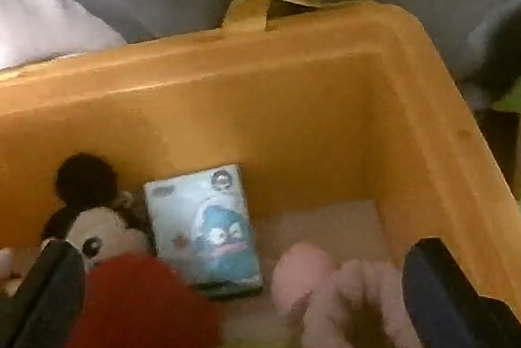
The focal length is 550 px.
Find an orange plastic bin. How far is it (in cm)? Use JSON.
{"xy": [429, 94], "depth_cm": 21.3}
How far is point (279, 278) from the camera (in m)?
0.270
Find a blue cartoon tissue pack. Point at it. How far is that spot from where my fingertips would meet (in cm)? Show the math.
Where the fingertips would meet: pixel (248, 250), depth ~ 12.9 cm
Blue cartoon tissue pack: pixel (206, 227), depth ~ 27.5 cm
Forward = object depth - fingertip depth = 27.5 - 12.9 = 14.6 cm
Right of the fingertips ~ -2.0 cm
Down from the fingertips ~ 2.9 cm
Distance = sqrt(forward**2 + right**2 + down**2) = sqrt(14.6**2 + (-2.0)**2 + 2.9**2) = 15.0 cm
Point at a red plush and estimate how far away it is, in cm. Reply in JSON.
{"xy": [138, 329], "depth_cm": 22.4}
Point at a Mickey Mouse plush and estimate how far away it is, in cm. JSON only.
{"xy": [94, 223], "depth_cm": 27.8}
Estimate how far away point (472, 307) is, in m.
0.083
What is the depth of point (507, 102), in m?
0.158
